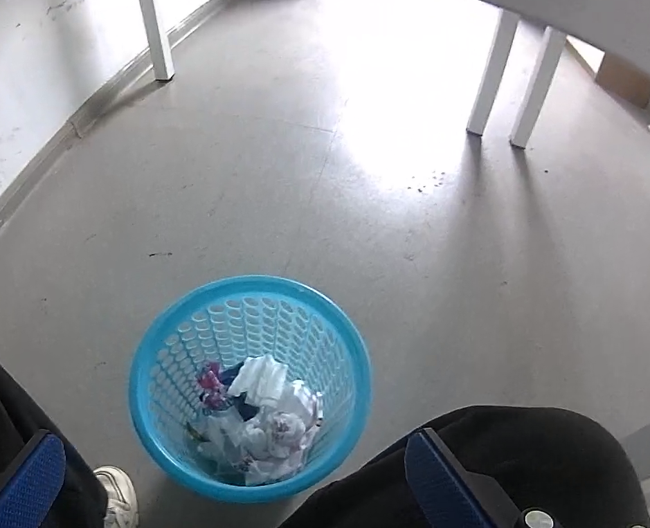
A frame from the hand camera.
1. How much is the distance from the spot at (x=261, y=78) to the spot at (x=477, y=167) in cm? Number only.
74.4
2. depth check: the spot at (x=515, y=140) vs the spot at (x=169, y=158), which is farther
spot at (x=515, y=140)
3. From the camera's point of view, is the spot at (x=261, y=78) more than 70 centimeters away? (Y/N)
Y.
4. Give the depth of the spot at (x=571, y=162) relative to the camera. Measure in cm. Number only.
126.5
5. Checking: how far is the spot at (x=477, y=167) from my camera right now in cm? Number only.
114.4
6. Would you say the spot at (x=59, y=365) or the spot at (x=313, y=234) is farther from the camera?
spot at (x=313, y=234)
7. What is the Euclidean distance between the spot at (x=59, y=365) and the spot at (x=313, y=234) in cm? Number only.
58.7
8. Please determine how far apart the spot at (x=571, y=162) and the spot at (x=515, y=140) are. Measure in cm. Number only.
24.6
